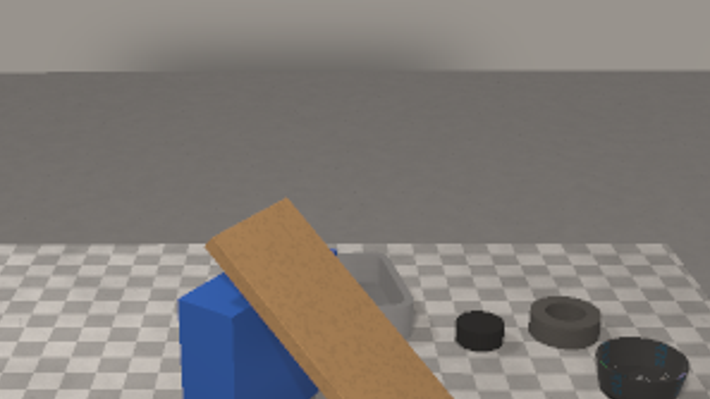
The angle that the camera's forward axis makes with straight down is 68°.
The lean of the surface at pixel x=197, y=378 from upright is 0°.
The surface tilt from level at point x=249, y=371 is 90°.
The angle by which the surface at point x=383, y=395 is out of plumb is 50°.
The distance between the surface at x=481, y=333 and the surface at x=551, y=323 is 6 centimetres.
